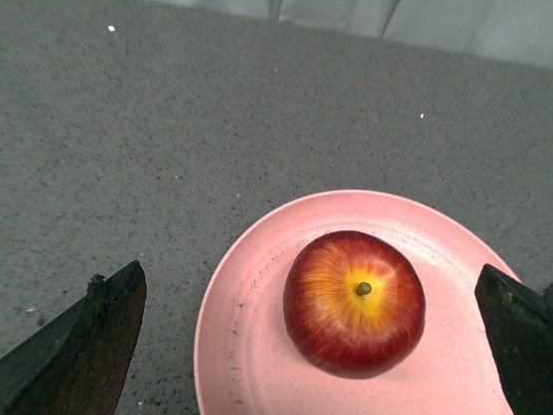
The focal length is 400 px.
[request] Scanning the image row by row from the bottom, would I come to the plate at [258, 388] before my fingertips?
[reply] Yes
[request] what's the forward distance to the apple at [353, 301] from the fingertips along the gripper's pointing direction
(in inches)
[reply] 2.8 in
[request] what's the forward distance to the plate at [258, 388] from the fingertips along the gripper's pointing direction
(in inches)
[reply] 2.8 in
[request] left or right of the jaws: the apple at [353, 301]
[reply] Right
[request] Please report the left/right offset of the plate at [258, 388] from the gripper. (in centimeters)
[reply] 1.7 cm to the left
